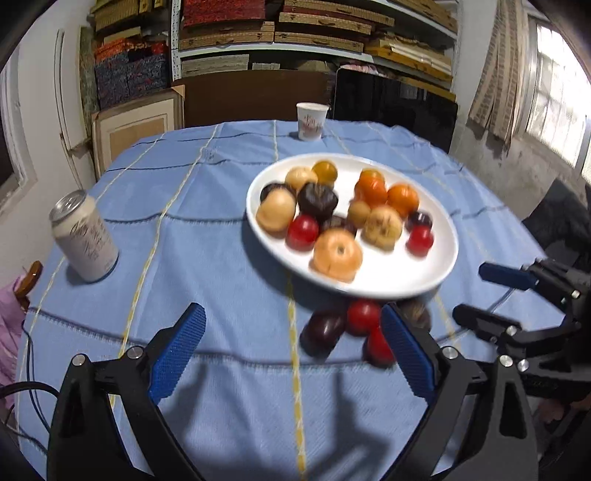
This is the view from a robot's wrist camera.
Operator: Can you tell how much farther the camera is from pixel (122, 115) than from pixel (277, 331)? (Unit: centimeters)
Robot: About 70.9 cm
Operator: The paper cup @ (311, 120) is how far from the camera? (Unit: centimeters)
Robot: About 44.4 cm
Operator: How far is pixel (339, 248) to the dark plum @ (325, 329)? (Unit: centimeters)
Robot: About 6.8 cm
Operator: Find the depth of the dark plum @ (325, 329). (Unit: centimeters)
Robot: About 15.7 cm
